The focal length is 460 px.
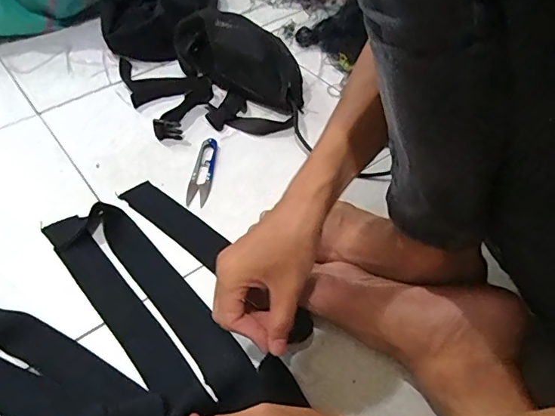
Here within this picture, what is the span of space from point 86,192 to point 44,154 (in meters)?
0.113

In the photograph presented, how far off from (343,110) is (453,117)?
15.1cm

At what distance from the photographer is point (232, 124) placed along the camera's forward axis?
0.670 meters

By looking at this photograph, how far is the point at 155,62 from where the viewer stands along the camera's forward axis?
782 millimetres

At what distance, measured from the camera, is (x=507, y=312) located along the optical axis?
1.322 feet

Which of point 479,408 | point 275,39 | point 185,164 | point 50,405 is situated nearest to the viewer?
point 479,408

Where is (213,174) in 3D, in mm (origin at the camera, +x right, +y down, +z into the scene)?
(-86, -45, 606)

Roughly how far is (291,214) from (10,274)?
344 mm

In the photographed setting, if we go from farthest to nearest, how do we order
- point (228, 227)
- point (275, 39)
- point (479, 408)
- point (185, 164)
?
1. point (275, 39)
2. point (185, 164)
3. point (228, 227)
4. point (479, 408)

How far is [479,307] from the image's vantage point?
1.341 feet

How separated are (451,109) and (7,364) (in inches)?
17.60

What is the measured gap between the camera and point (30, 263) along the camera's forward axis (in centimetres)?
51.3

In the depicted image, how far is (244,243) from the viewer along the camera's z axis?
0.379 m

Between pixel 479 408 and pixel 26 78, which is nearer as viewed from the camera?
pixel 479 408

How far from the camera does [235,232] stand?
546 millimetres

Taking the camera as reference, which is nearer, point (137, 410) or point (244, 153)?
point (137, 410)

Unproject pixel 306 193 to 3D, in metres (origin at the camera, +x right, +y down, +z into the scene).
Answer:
(0.023, -0.012, 0.381)

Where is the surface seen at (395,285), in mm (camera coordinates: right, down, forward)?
(113, 75, 454)

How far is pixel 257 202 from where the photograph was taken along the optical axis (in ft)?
1.884

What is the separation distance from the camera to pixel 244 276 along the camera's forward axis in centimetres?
36.5

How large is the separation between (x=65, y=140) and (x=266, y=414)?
0.502 meters

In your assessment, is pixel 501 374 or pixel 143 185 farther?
pixel 143 185

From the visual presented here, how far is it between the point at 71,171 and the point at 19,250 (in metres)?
0.138
